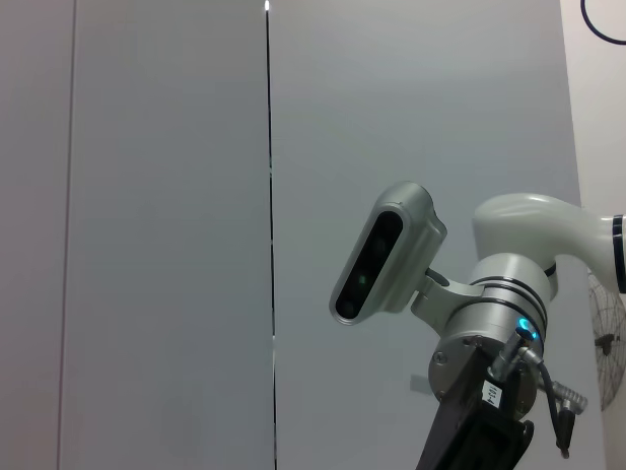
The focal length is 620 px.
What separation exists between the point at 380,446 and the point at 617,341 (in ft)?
3.616

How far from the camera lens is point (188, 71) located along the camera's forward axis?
76.4cm

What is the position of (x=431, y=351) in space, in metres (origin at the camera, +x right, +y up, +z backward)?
(0.150, -0.148, -0.787)

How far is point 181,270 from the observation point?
71.3cm

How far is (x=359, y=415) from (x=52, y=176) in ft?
1.578

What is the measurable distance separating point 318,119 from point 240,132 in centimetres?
11.3

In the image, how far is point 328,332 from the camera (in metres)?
0.837

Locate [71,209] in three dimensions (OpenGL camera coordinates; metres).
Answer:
(-0.229, 0.024, -0.588)

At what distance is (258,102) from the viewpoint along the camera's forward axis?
897mm

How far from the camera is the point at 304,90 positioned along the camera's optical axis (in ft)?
2.936

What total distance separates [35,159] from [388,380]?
0.495 m

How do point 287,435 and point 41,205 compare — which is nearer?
point 41,205

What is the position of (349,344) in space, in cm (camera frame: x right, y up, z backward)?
(4.9, -14.7, -82.5)

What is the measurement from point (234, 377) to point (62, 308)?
0.276 meters

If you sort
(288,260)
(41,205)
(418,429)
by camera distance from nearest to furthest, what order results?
1. (41,205)
2. (418,429)
3. (288,260)

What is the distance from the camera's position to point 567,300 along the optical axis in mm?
745

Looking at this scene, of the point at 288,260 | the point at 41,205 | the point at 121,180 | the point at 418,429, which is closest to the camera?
the point at 41,205

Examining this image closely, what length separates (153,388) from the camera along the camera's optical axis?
65.6 centimetres

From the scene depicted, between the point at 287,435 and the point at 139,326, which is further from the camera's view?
the point at 287,435

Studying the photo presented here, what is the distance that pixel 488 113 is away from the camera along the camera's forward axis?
31.38 inches

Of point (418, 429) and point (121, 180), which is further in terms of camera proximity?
point (418, 429)

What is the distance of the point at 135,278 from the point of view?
0.649 m

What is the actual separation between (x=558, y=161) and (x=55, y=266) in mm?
581
